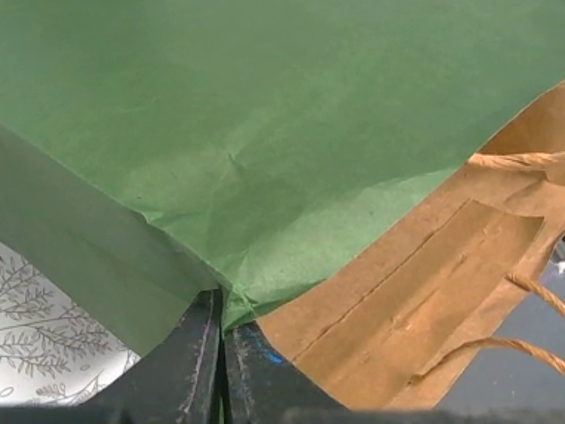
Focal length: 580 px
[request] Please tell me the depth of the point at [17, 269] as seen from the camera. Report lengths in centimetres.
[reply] about 33.8 cm
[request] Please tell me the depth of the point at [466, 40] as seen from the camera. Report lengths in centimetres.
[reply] about 20.1 cm
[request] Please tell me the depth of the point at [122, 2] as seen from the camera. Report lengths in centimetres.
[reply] about 24.7 cm
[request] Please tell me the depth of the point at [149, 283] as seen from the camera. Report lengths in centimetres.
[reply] about 16.0 cm
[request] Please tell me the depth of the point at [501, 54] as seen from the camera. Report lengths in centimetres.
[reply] about 19.2 cm
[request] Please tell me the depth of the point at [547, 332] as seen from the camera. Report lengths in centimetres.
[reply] about 57.2 cm
